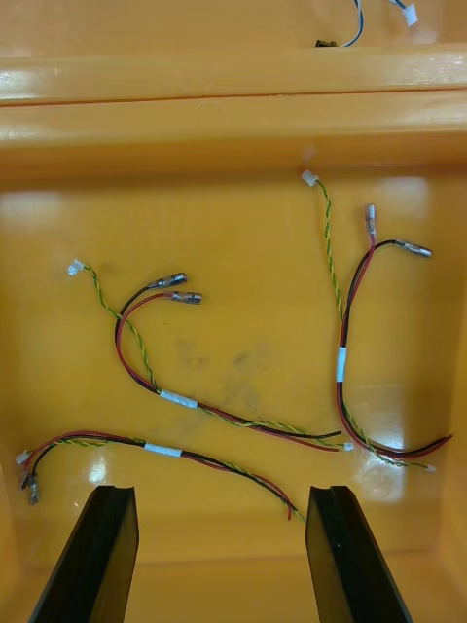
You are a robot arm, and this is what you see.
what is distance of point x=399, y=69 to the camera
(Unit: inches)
Roughly 5.5 inches.
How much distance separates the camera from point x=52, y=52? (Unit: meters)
I'd say 0.193 meters.
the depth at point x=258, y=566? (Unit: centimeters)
27.2 centimeters.
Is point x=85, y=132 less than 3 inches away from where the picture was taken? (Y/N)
N
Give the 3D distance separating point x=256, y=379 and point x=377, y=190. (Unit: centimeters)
Best guess: 13.1 centimeters.
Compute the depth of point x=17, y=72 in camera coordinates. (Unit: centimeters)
About 13.9 centimeters from the camera.
